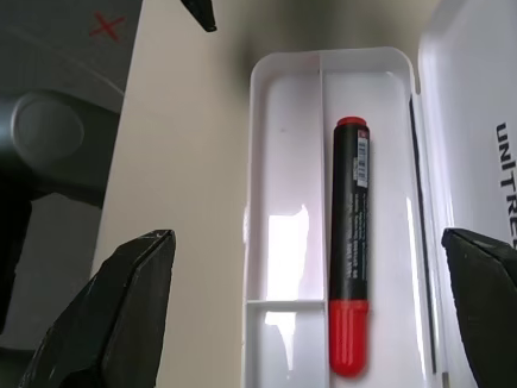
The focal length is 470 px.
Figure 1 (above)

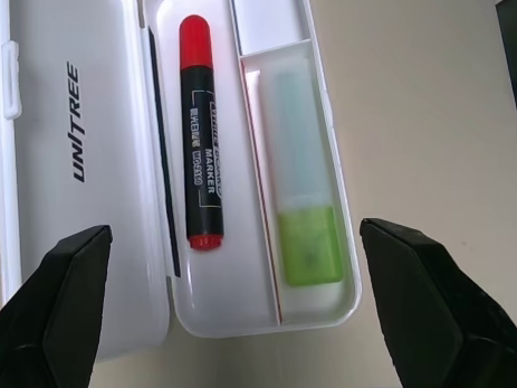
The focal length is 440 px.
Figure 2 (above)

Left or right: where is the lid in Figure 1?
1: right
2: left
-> 1
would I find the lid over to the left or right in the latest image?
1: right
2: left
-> 2
